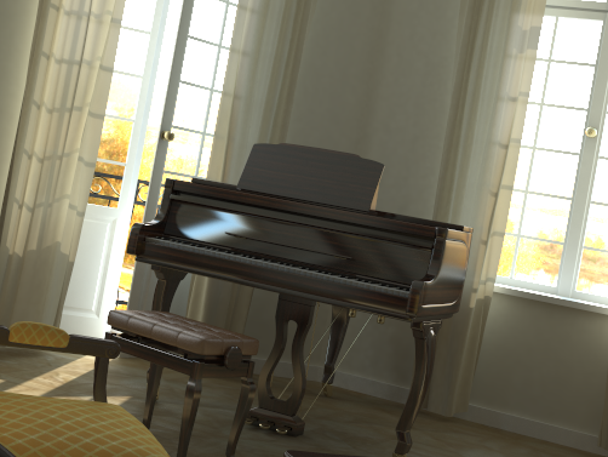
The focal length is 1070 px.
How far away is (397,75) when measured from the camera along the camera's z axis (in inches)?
280

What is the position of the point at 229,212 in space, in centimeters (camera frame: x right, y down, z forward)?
(-37, -8, 537)

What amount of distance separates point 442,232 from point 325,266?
0.59 metres

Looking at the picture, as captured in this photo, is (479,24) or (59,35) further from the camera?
(479,24)

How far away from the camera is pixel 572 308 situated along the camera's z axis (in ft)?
21.7

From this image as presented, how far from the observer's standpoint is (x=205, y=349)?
4287 millimetres

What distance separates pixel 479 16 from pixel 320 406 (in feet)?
8.55

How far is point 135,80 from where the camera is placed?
6.90 metres

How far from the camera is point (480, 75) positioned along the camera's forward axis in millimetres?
6735

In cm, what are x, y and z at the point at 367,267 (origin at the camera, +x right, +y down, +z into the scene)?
(30, 18, 505)

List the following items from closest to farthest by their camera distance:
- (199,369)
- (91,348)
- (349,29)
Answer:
(91,348), (199,369), (349,29)

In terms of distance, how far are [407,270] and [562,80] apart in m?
2.62

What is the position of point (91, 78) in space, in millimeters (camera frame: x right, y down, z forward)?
(-1278, -903, 6377)

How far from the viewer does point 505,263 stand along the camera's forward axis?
23.3 ft

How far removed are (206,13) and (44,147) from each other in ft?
4.64

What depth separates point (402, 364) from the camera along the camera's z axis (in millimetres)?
7008

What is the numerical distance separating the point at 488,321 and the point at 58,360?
8.69ft

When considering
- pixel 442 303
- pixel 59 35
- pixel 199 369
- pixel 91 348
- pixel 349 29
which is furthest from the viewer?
pixel 349 29

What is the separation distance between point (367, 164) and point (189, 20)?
2023mm

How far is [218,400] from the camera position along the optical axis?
595 cm

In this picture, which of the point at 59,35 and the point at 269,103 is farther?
the point at 269,103

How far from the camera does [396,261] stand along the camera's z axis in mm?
5011
